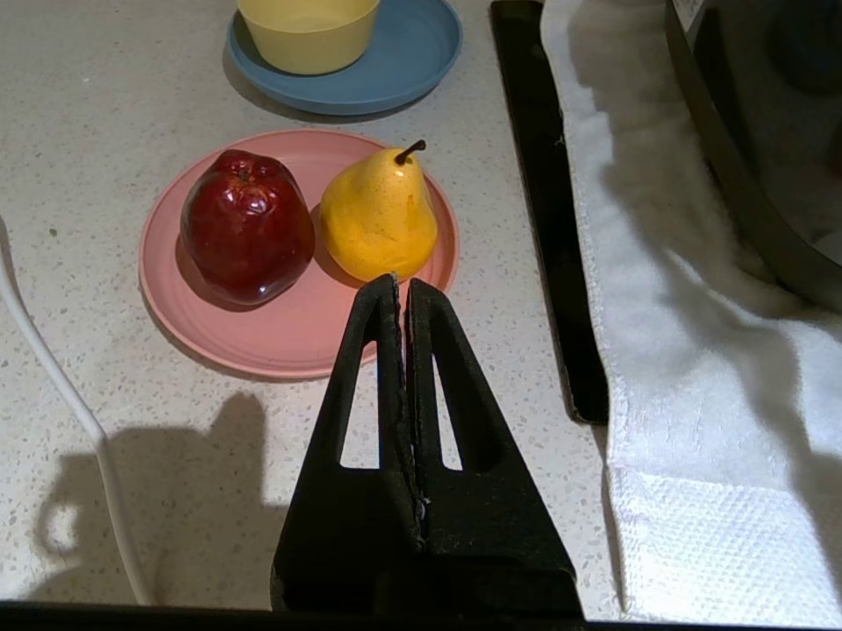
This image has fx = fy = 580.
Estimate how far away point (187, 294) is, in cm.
35.3
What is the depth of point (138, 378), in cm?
33.5
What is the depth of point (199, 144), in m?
0.45
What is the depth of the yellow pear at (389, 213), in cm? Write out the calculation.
Actual size ≈ 6.7 cm
Edges: (320, 225), (433, 207)
Size in pixels = √((433 - 320)² + (225 - 207)²) = 114 px
Distance = focal length · actual size / size in pixels = 580 · 6.7 / 114 = 34.1 cm
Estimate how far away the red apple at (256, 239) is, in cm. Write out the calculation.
Actual size ≈ 7.5 cm
Edges: (187, 193), (303, 271)
Size in pixels = √((303 - 187)² + (271 - 193)²) = 140 px
Distance = focal length · actual size / size in pixels = 580 · 7.5 / 140 = 31.1 cm
